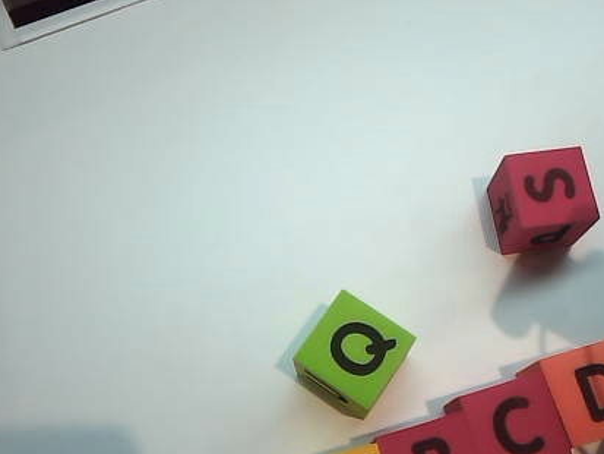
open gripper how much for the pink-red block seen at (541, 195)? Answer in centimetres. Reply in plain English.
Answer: I'd estimate 6.6 centimetres.
